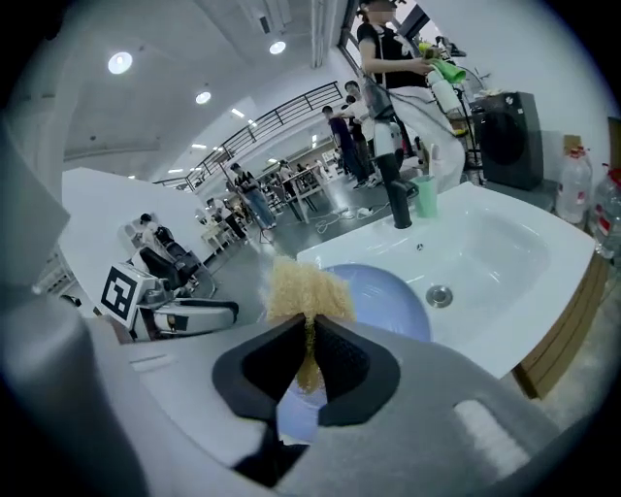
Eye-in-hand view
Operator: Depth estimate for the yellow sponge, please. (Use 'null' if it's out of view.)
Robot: 0.109 m
